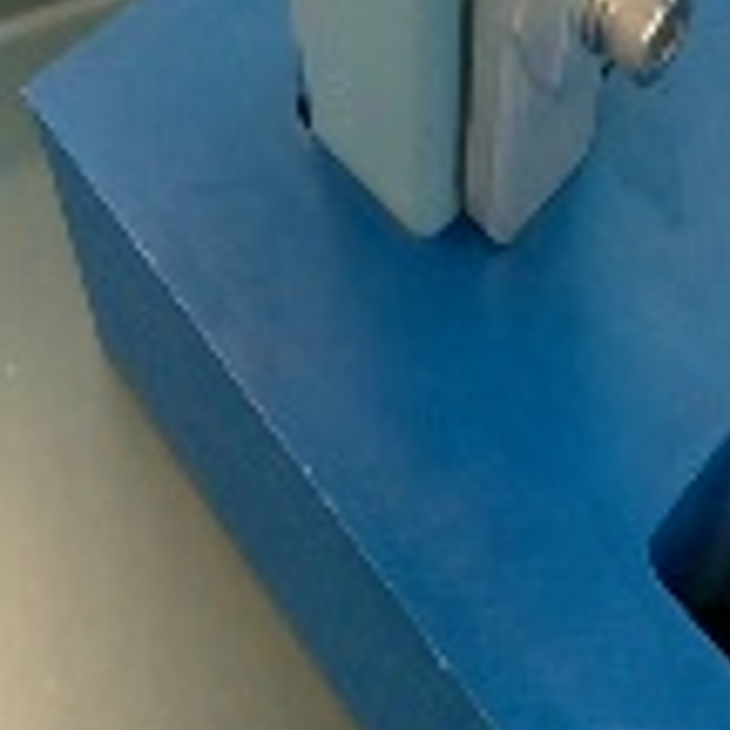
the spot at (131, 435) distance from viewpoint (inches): 7
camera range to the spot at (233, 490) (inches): 6
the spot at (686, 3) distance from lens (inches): 4
